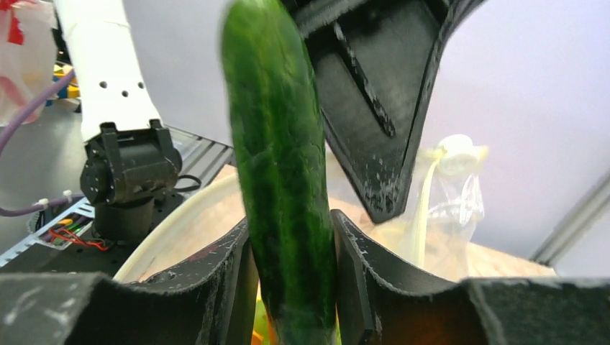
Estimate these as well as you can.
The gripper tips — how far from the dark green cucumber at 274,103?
7.8 centimetres.

